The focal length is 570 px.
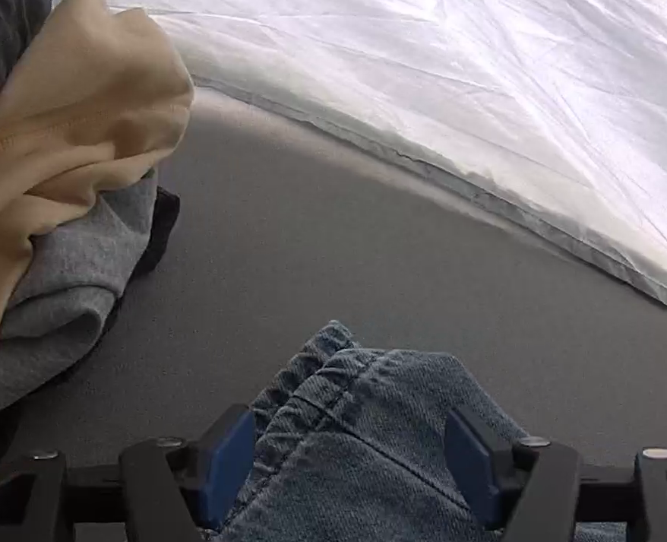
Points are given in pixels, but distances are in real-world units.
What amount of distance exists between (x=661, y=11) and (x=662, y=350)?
0.20m

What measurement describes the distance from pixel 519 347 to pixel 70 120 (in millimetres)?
240

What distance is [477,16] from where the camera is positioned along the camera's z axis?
302 millimetres

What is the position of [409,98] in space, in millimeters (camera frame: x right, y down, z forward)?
(50, -113, 360)

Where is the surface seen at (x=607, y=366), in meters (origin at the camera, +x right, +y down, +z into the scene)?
(0.149, 0.051, 0.282)

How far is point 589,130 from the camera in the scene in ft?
1.00

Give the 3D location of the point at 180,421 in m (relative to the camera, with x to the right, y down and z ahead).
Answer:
(-0.064, 0.063, 0.227)

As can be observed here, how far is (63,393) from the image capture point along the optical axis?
0.742 ft

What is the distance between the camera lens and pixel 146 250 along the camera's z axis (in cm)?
27.7

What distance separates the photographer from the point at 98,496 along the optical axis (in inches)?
3.52

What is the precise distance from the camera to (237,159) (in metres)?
0.37

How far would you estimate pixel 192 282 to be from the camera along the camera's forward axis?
285mm

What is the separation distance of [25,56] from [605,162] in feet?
1.01

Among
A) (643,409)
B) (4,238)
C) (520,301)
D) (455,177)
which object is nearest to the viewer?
(4,238)

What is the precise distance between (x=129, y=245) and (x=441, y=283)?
0.550 feet

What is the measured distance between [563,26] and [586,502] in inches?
10.72

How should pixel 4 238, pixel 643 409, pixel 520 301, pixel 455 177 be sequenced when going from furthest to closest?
pixel 455 177, pixel 520 301, pixel 643 409, pixel 4 238

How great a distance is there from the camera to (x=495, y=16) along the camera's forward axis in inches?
11.66

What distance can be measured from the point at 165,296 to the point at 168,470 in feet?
0.64

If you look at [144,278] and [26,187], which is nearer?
[26,187]

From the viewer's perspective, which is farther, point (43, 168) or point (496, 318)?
point (496, 318)

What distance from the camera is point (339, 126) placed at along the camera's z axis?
15.67 inches

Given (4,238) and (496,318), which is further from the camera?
(496,318)
